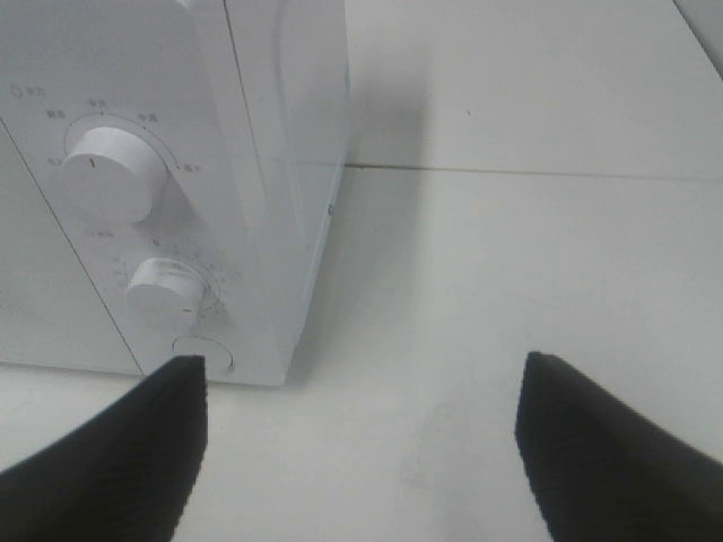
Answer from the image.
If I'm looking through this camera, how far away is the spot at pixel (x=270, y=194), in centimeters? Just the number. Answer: 29.2
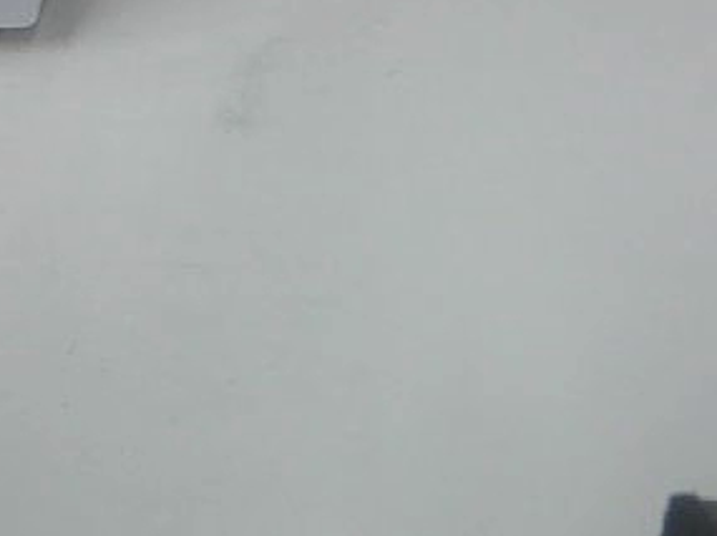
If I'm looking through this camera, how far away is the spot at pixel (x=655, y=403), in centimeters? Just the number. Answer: 41.5
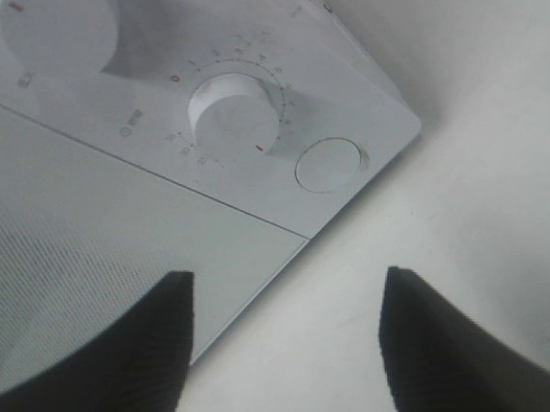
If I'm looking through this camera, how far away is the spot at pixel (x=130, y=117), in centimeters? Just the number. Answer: 20.0
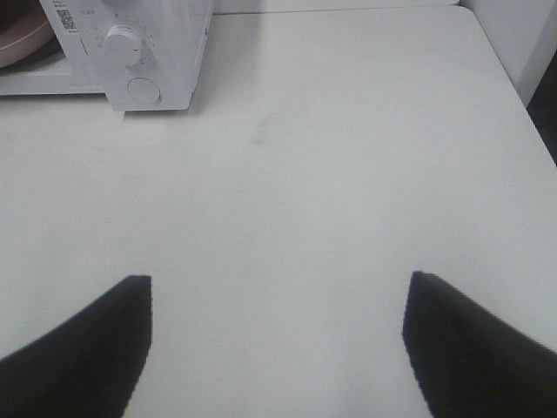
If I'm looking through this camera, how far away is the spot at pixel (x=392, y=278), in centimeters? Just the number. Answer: 38.5
